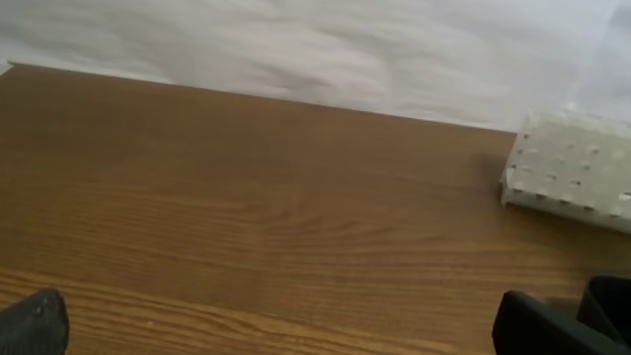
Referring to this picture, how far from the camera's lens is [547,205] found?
1.554ft

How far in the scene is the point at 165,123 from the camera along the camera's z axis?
53.2 cm

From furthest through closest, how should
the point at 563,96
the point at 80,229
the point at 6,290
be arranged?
the point at 563,96 > the point at 80,229 > the point at 6,290

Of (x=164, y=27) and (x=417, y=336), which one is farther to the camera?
(x=164, y=27)

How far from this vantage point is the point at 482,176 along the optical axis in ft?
1.703

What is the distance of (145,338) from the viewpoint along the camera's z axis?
284 millimetres

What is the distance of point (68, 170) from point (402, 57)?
0.431 metres

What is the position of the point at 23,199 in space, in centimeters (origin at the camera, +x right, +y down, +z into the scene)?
(-26.8, 2.1, 38.0)

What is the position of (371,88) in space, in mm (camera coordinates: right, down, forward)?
(77, -125, 619)

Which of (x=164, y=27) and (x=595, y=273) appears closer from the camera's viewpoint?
(x=595, y=273)

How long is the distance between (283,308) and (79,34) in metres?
0.532

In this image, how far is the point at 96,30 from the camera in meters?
0.605

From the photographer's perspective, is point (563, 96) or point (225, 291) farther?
point (563, 96)

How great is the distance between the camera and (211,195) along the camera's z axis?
422mm

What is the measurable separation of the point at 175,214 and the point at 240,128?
0.616 feet

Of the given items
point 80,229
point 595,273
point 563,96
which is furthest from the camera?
point 563,96

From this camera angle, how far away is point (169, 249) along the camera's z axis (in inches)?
13.92

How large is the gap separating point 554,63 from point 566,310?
35.1 centimetres

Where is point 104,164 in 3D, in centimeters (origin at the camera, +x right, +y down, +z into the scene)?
(-22.2, -1.3, 44.3)

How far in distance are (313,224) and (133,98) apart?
34.3cm

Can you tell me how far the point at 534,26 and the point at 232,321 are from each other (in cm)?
50.6

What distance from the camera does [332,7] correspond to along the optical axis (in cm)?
56.1

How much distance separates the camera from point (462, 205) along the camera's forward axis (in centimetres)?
46.4
